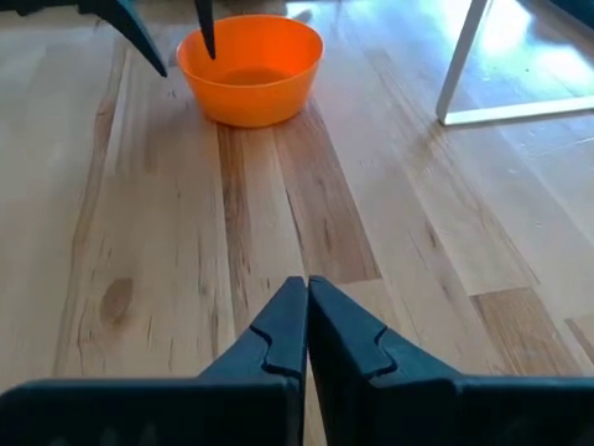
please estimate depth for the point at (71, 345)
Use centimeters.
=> 21 centimeters
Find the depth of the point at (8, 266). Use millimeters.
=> 235 millimeters
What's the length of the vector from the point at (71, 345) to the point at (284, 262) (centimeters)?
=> 12 centimeters
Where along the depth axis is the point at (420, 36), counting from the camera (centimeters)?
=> 43 centimeters
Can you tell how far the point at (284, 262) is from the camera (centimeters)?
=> 24 centimeters
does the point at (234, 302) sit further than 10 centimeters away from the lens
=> yes
